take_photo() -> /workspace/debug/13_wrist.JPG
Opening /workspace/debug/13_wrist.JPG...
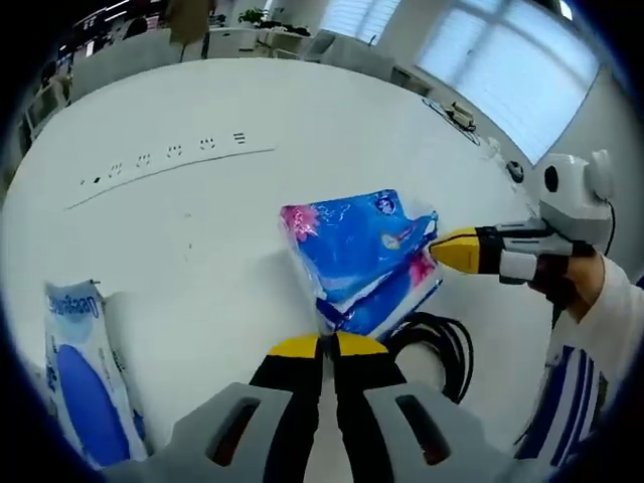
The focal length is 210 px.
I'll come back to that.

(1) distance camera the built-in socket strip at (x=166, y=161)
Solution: 0.174 meters
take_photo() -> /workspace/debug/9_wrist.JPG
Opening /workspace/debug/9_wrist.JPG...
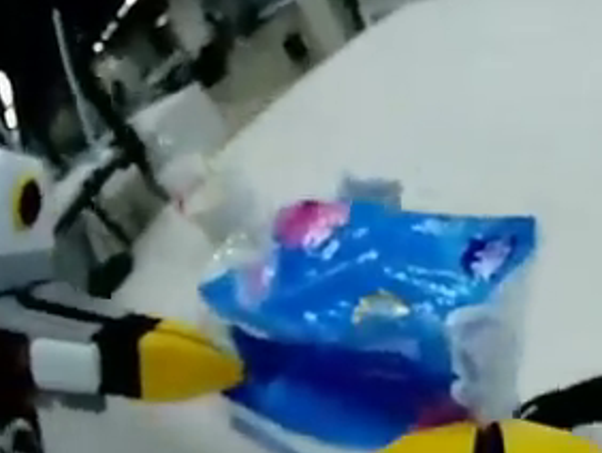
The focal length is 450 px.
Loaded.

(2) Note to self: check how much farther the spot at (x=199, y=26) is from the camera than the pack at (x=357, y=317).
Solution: 4.706 meters
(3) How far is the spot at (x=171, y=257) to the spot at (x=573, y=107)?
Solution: 0.524 meters
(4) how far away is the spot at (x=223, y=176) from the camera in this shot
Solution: 0.459 meters
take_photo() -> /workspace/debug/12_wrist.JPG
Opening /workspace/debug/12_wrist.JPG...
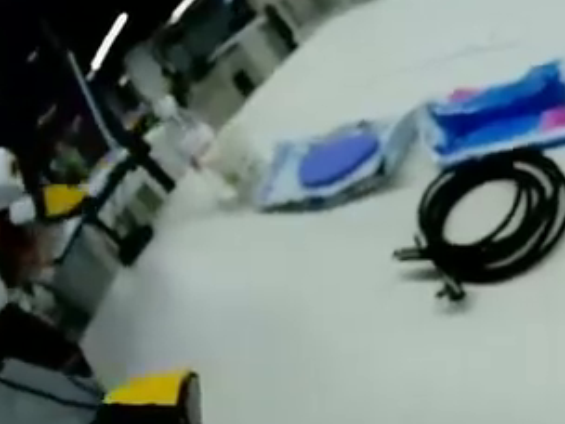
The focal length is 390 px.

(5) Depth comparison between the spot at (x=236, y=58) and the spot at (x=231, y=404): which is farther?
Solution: the spot at (x=236, y=58)
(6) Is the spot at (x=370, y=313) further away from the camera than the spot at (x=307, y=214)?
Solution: no
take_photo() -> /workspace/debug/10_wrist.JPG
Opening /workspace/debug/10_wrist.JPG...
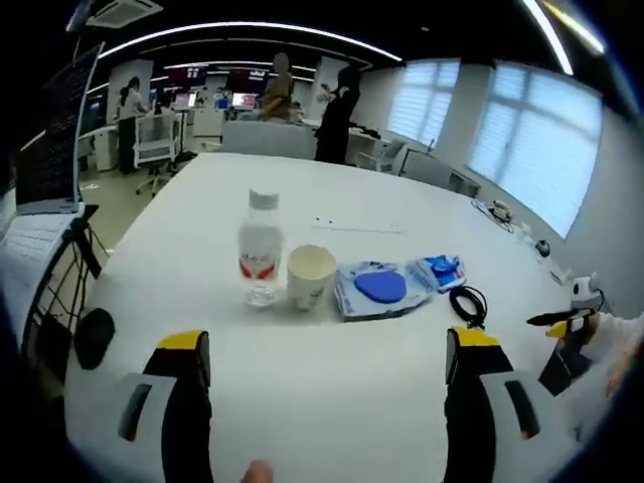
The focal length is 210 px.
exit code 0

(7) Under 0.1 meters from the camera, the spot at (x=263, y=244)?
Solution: no
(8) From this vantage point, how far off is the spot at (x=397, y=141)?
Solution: 2.418 meters
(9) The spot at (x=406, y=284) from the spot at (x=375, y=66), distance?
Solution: 6.068 meters
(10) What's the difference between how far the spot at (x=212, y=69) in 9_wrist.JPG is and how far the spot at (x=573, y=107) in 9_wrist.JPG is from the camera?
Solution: 4.721 meters
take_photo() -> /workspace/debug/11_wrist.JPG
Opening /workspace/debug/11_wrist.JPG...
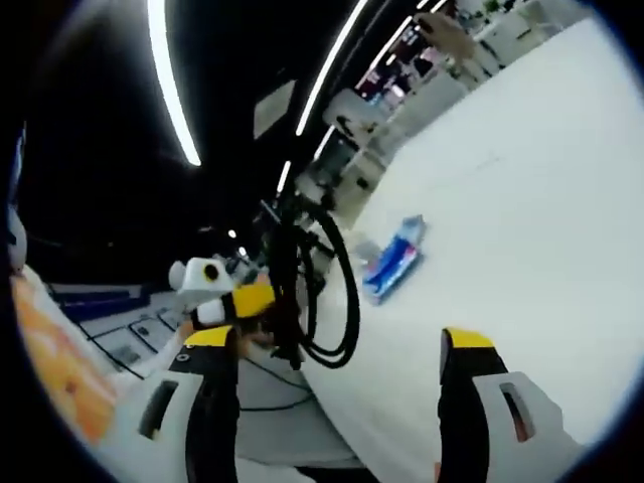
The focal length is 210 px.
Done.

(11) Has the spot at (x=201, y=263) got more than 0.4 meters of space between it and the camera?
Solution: no
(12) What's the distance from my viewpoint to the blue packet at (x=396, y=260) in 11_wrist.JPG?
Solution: 0.418 meters
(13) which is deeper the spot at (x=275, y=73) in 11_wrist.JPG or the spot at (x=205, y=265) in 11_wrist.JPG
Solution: the spot at (x=275, y=73) in 11_wrist.JPG
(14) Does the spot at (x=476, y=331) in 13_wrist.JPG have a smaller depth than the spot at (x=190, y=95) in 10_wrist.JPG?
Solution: yes
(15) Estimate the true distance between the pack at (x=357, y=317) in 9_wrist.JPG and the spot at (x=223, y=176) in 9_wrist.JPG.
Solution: 0.335 meters
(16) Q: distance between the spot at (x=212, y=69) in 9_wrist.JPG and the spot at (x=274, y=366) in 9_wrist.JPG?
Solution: 5.338 meters
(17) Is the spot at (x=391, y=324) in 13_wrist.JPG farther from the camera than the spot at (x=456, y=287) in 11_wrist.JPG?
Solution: no
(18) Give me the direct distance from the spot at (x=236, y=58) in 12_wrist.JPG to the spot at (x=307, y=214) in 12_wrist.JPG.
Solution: 4.885 meters
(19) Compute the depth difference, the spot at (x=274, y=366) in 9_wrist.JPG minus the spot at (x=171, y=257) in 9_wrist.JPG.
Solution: -0.436 meters
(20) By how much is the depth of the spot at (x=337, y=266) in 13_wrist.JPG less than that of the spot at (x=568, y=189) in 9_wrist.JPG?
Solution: 0.153 meters
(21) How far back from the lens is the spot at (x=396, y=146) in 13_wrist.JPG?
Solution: 0.354 meters
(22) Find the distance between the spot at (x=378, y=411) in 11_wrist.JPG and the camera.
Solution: 0.217 meters
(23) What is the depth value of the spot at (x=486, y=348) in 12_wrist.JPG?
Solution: 0.184 meters
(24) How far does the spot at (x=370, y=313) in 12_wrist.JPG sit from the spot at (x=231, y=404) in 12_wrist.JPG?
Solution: 0.144 meters
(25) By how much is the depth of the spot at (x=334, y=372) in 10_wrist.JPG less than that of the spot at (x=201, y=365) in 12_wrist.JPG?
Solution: 0.127 meters
